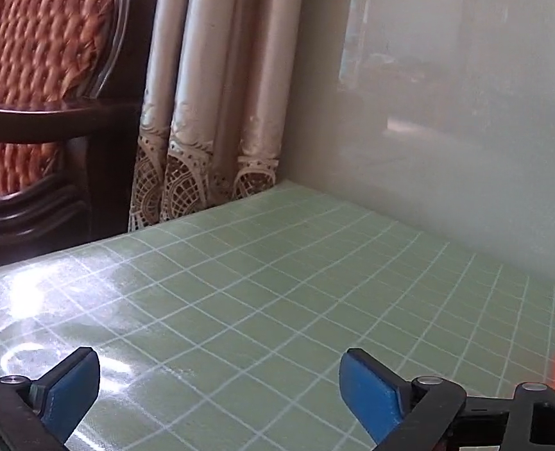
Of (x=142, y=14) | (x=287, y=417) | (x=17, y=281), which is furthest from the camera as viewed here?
(x=142, y=14)

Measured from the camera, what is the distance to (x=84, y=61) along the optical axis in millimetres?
712

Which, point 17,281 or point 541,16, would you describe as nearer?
point 17,281

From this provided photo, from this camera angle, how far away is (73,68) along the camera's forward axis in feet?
2.37

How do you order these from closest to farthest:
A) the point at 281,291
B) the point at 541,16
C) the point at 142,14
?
the point at 281,291 → the point at 541,16 → the point at 142,14

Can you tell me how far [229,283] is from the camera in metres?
0.38

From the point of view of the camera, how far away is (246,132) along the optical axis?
689 mm

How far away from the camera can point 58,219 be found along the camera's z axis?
70.6 cm

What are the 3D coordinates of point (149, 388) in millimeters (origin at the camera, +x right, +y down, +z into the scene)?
(-69, 90, 248)

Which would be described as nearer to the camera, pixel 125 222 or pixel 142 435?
pixel 142 435

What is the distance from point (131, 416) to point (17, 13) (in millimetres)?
989

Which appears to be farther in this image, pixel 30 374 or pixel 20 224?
pixel 20 224

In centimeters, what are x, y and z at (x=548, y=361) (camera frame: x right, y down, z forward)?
(23.9, 11.4, 35.7)

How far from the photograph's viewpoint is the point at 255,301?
363 millimetres

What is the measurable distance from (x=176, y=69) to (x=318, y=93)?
0.21m

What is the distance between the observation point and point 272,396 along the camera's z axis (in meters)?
0.27

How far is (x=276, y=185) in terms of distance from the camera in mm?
669

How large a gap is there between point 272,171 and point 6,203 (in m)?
0.41

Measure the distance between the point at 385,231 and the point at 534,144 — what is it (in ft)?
0.75

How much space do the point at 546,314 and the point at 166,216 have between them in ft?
1.70

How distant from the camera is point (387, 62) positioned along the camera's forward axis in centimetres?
63.0

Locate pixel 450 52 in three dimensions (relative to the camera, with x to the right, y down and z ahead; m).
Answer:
(0.234, -0.227, 0.579)

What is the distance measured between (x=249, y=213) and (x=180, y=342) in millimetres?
259
